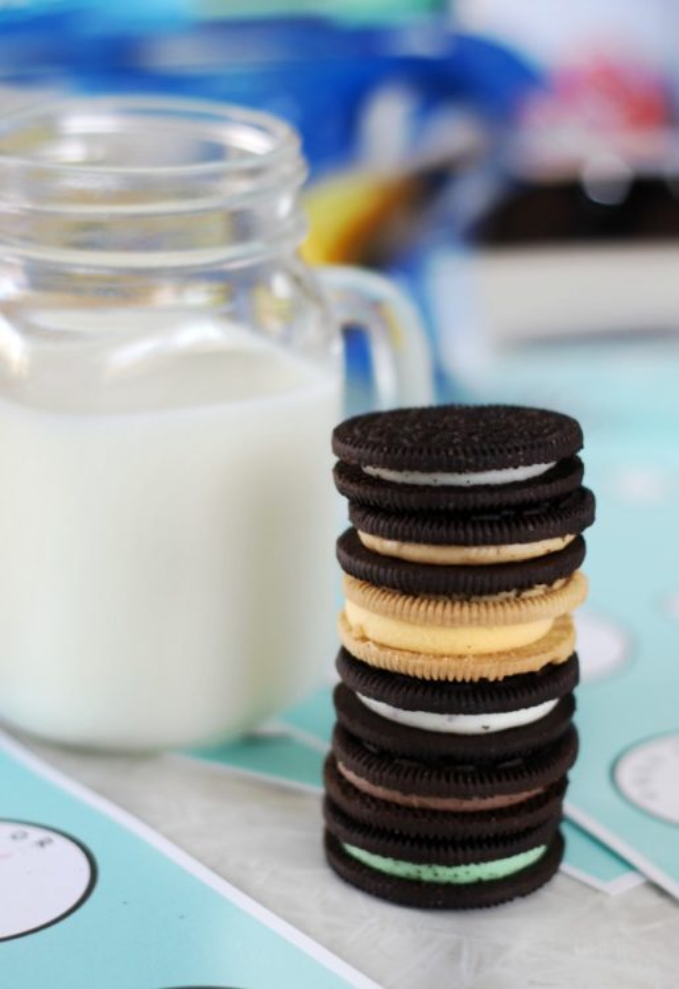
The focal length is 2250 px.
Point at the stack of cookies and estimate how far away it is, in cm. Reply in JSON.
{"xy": [455, 652], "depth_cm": 41.2}
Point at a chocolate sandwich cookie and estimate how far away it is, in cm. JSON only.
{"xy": [462, 452], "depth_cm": 40.2}
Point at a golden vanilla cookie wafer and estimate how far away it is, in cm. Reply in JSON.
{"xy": [470, 607], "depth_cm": 40.8}
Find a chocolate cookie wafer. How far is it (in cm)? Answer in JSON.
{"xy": [442, 864], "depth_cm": 42.2}
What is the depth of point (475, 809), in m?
0.421
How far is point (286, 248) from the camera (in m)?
0.488
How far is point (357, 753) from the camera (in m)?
0.426
